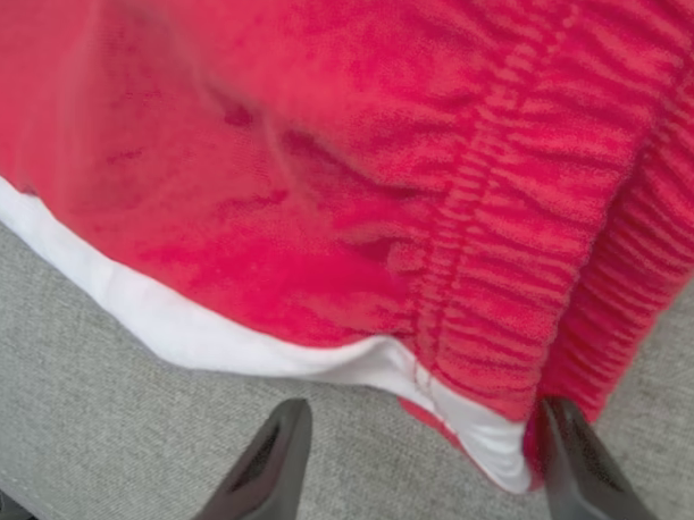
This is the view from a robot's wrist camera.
Which is nearest the camera out of the white hem @ (64, 250) and the point at (361, 496)?
1. the white hem @ (64, 250) 2. the point at (361, 496)
2
From the camera's viewpoint, is the point at (94, 179) closer in than the point at (628, 405)?
1. No 2. Yes
1
Find the depth of the point at (1, 316).
1. 10 cm 2. 20 cm 3. 40 cm
2
